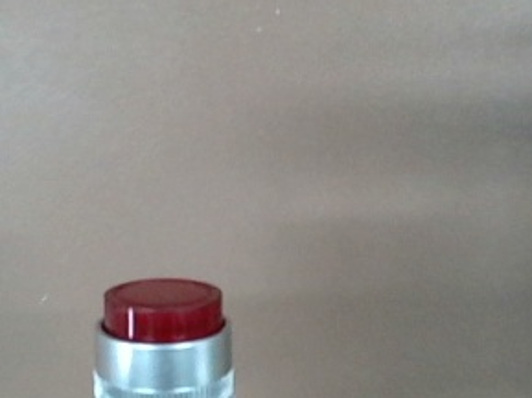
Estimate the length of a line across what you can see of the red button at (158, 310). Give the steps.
Physical span ~ 2.2 cm
Endpoints: (105, 310), (221, 310)
Span in pixels = 221 - 105 = 116 px
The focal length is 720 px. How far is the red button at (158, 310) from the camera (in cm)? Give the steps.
Distance from the camera = focal length * physical span / span in pixels = 720 * 2.2 / 116 = 13.7 cm
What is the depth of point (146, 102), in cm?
28.0
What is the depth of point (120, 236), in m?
0.29
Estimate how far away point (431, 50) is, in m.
0.27
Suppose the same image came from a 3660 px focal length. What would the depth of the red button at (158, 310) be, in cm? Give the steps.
Distance from the camera = focal length * physical span / span in pixels = 3660 * 2.2 / 116 = 69.4 cm
